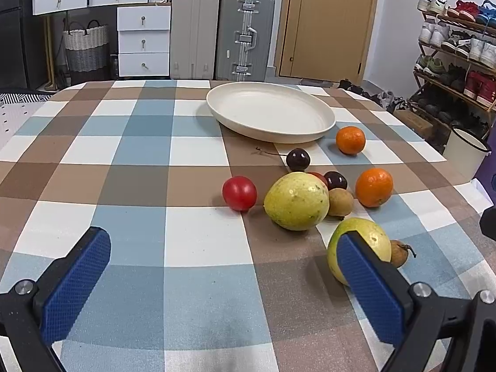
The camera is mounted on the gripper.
After a quarter turn to the right, which edge would the small tan fruit at pixel (341, 200) be closer to, the top or bottom?
bottom
If a tracker's offset is estimated x minus true x (rightward positive), and it put the estimate on the small tan fruit at pixel (341, 200) when the truth was the red tomato at pixel (238, 190), is the offset positive or negative?
positive
